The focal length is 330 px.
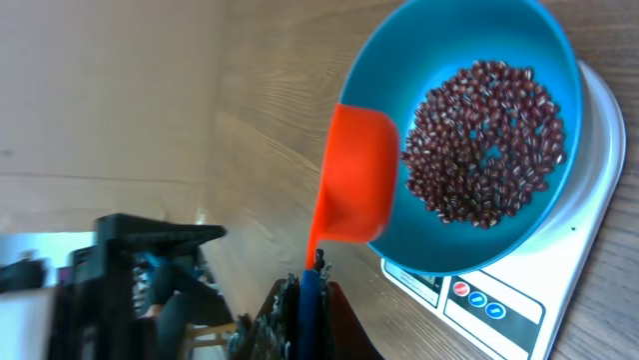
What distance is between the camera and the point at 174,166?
2.978 ft

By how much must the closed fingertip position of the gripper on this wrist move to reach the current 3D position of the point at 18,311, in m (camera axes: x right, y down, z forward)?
(-0.138, 0.027, 0.054)

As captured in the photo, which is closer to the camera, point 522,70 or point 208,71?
point 522,70

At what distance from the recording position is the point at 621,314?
0.628 ft

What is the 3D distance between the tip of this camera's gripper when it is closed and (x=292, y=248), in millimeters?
437

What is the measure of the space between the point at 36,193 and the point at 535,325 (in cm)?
97.4

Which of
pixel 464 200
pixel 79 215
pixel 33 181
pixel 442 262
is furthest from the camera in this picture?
pixel 79 215

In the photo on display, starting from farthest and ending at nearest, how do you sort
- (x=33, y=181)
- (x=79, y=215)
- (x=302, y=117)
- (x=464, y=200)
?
(x=79, y=215), (x=33, y=181), (x=302, y=117), (x=464, y=200)

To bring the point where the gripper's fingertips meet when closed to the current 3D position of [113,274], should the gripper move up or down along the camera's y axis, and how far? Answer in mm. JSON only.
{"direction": "down", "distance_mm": 32}

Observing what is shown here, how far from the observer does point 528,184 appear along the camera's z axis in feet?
0.637

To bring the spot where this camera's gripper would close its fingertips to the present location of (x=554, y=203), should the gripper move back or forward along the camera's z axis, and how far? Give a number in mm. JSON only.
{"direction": "forward", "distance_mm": 37}

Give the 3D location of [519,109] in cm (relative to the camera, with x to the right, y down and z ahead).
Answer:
(12.6, -4.3, 20.0)

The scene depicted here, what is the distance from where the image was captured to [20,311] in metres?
0.150

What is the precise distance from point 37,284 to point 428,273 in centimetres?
20.4

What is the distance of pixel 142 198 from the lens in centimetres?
88.7

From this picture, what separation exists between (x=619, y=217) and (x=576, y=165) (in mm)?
57

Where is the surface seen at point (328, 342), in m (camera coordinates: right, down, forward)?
(0.002, 0.032, 0.064)

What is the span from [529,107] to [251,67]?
23.91 inches

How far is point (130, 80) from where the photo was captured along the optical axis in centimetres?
77.8

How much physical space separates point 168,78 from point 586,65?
0.852 m

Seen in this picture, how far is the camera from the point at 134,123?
81.7cm

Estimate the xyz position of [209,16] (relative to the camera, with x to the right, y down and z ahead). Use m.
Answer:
(-0.274, -0.413, 0.820)

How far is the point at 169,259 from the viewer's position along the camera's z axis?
265 millimetres

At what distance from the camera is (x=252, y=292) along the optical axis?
64.7cm

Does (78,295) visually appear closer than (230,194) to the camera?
Yes

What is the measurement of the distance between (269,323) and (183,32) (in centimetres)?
89.6

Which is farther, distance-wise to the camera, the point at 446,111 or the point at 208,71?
the point at 208,71
